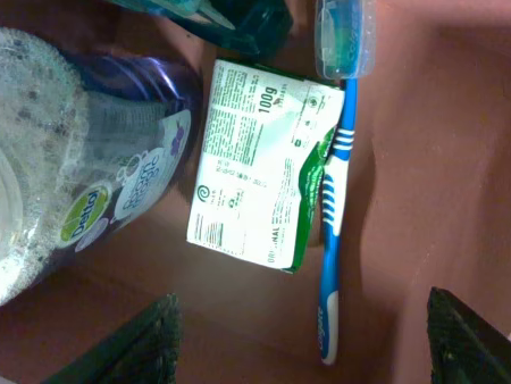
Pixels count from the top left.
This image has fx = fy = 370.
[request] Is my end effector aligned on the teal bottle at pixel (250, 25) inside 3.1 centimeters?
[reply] No
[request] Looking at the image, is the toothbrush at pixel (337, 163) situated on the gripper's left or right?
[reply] Right
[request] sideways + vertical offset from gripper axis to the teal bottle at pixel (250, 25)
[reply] 1.5 centimeters to the left / 6.6 centimeters up
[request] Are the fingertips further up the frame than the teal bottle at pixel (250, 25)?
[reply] No
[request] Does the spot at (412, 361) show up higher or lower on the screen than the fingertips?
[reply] Lower
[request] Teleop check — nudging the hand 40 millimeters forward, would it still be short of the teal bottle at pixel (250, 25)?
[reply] Yes
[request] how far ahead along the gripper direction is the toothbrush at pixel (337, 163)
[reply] 8.3 centimeters
